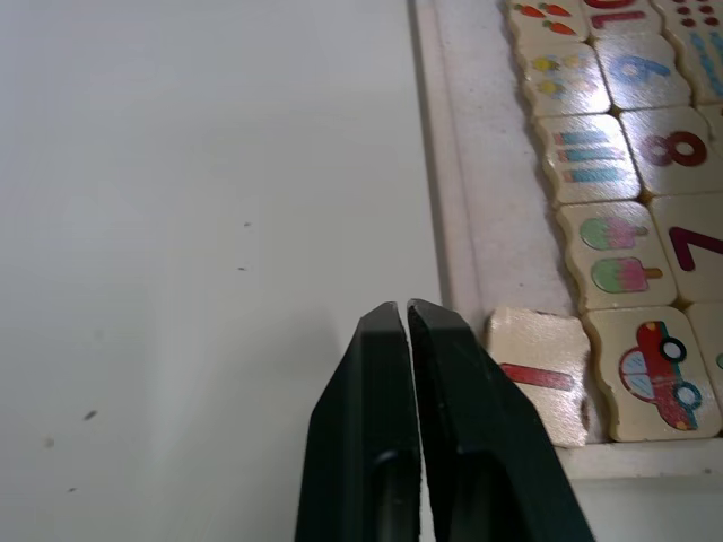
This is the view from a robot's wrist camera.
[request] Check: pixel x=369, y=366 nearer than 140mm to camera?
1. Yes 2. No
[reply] 1
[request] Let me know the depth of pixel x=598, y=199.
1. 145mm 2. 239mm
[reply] 1
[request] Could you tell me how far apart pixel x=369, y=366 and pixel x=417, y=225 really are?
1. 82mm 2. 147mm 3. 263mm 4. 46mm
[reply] 1
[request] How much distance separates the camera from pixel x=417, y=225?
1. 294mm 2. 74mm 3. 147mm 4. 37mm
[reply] 3
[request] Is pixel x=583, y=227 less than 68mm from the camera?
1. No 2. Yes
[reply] 1
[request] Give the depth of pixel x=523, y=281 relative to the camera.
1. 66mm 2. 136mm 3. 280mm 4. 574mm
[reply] 2
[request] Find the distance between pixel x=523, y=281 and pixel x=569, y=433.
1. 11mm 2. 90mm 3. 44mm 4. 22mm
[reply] 3
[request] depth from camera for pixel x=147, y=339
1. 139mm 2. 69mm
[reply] 1
